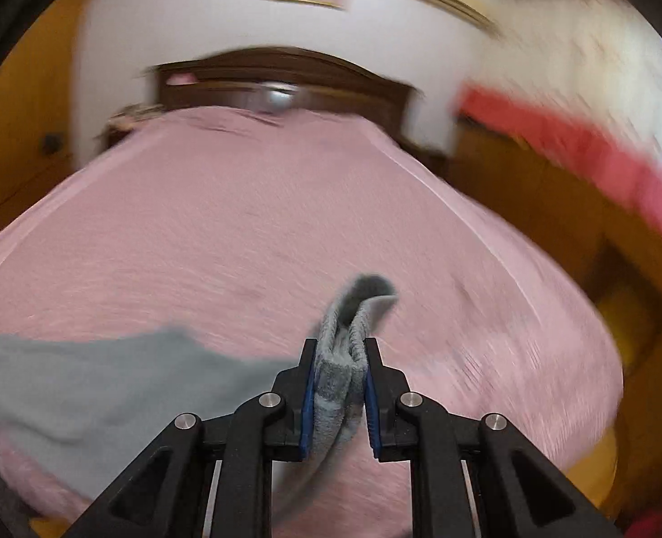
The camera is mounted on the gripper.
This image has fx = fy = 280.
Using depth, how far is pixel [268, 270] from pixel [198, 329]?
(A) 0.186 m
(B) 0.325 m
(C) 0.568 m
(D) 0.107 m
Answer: D
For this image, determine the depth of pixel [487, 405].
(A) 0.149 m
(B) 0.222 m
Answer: B
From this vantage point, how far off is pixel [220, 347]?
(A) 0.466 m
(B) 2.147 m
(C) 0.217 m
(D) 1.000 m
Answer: C
